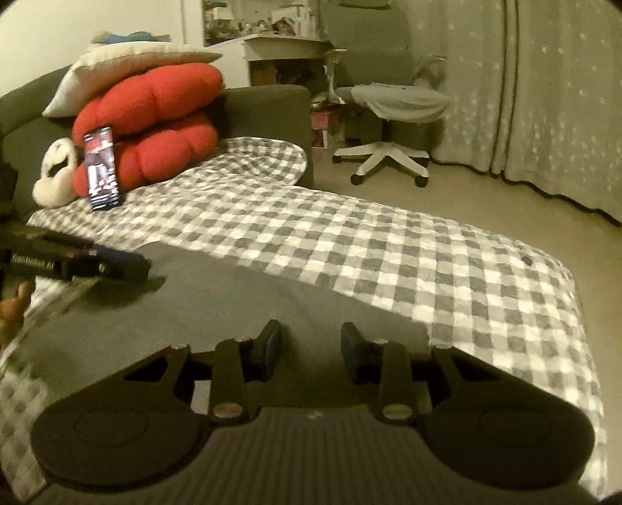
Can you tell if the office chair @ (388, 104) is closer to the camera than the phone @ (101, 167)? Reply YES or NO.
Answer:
NO
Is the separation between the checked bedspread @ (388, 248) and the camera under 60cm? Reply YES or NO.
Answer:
YES
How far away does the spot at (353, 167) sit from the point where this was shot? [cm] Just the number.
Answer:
146.4
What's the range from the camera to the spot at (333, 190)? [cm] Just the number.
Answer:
126.6
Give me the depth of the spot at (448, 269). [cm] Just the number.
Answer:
24.5
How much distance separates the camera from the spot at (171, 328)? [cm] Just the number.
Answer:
17.2
